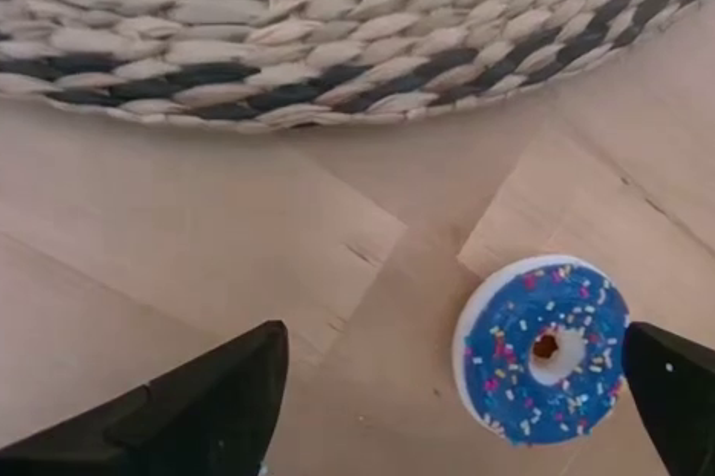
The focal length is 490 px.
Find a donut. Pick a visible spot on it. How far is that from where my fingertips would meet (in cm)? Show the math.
Where the fingertips would meet: at (467, 342), depth ≈ 10.9 cm
Donut: at (541, 325), depth ≈ 12.2 cm
Ahead = object depth − fingertip depth = 12.2 − 10.9 = 1.3 cm
Right of the fingertips ≈ 1.9 cm
Down from the fingertips ≈ -0.2 cm
Distance = √(ahead² + right² + down²) = √(1.3² + 1.9² + (-0.2)²) = 2.3 cm
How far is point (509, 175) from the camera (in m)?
0.129
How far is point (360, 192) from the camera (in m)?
0.119
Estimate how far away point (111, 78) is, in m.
0.092
